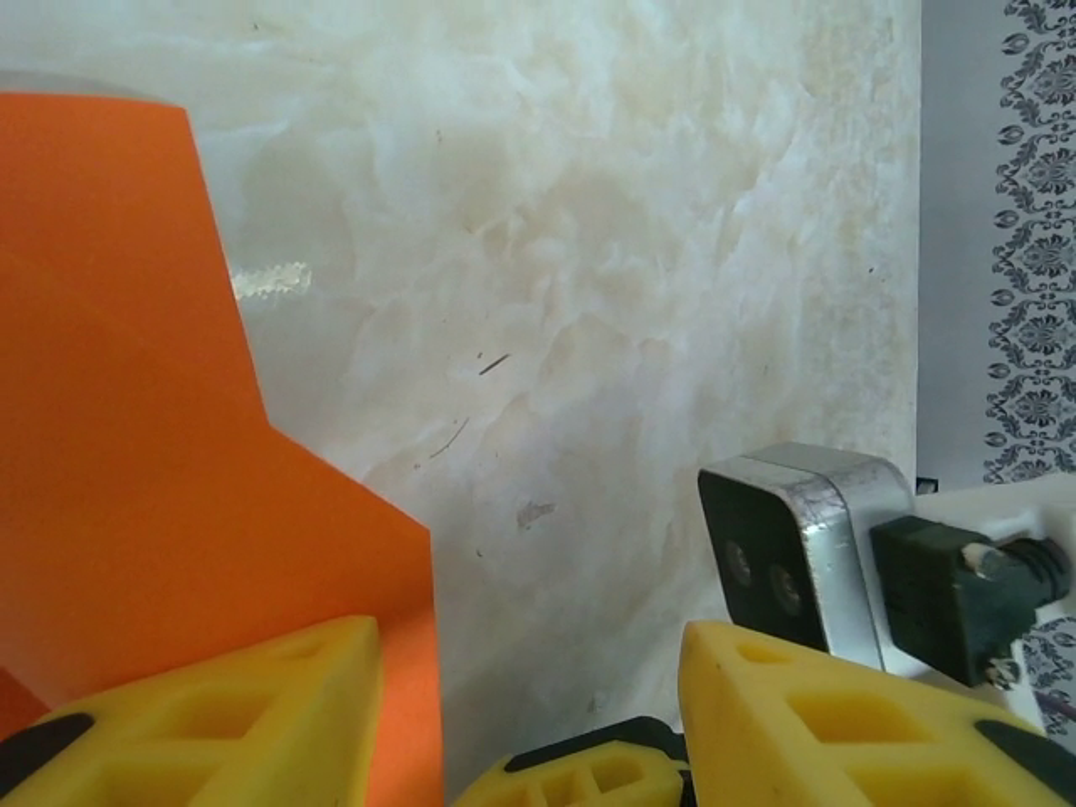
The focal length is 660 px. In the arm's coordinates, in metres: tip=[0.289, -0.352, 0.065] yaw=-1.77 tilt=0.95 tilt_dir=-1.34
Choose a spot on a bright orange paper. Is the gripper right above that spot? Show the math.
Bright orange paper: pixel (177, 537)
Going straight down, the gripper lands at: (327, 572)
Gap right in the picture ≈ -0.038 m
Gap up in the picture ≈ 0.021 m
Picture right, in the arm's axes = (cos(yaw), sin(yaw)) = (cos(-1.77), sin(-1.77)) = (-0.198, -0.980)
Picture up, in the arm's axes = (-sin(yaw), cos(yaw)) = (0.980, -0.198)
Move = gap right × picture right + gap up × picture up = -0.038 × (-0.198, -0.980) + 0.021 × (0.980, -0.198) = (0.028, 0.033) m
Goal = tip + move = (0.289, -0.352) + (0.028, 0.033) = (0.317, -0.319) m
Distance to move = √(0.028² + 0.033²) = 0.043 m
Lined up (within 0.02 m)? 0.043 ≥ 0.02, so no
